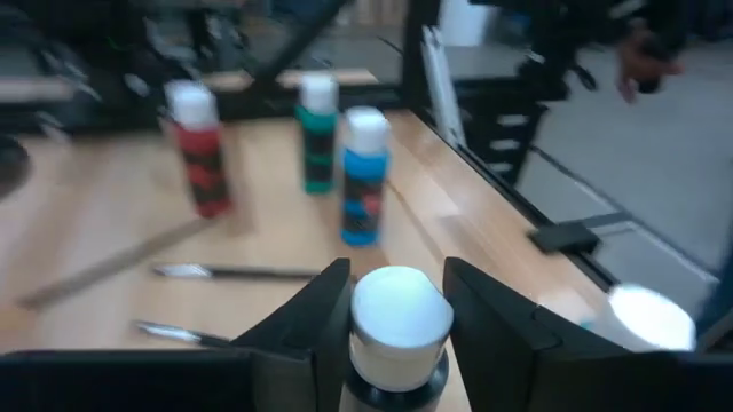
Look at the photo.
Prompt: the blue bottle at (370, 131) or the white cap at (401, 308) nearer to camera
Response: The white cap.

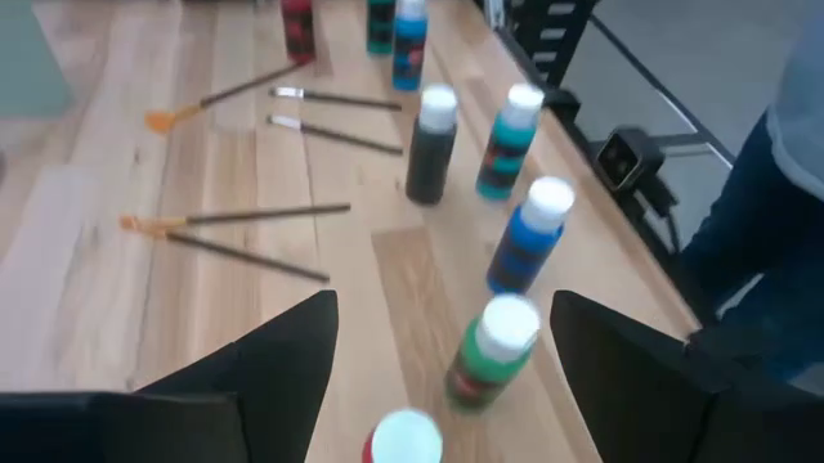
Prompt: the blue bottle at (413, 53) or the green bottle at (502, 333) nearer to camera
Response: The green bottle.

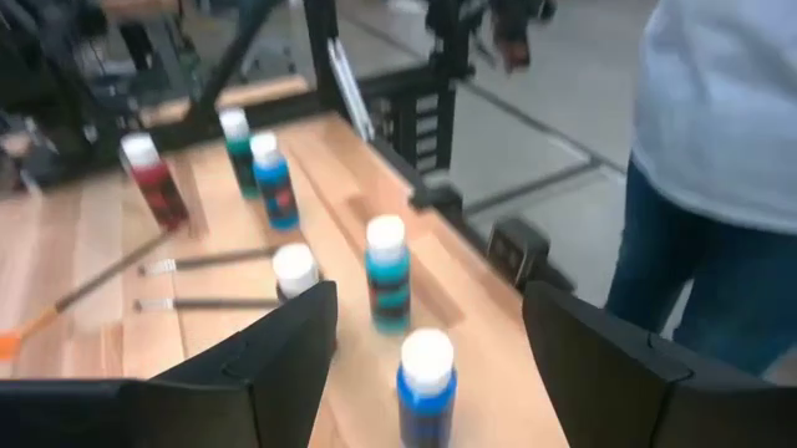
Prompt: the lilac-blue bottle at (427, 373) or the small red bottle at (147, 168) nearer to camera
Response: The lilac-blue bottle.

